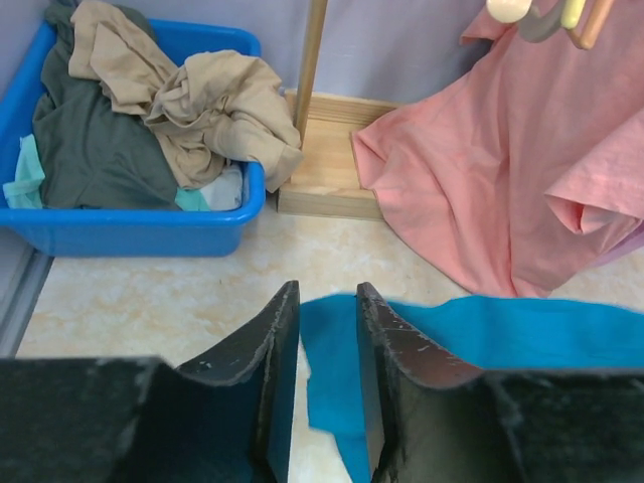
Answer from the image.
Input: how far between the surface at (490,276) and the surface at (375,281)
[centimeters] No need to be exact.
Output: 16
Input: What is the depth value of the surface at (320,116) (centimeters)? No need to be exact.
Output: 73
Input: Let me know the depth of the surface at (63,196). [centimeters] No need to be exact.
Output: 49
Input: By how much does the camera's distance to the surface at (490,276) exceed its distance to the surface at (309,443) (centimeters)? No need to be exact.
Output: 13
Input: Please determine how far apart the surface at (63,196) and the surface at (564,200) are. [centimeters] No need to be exact.
Output: 57
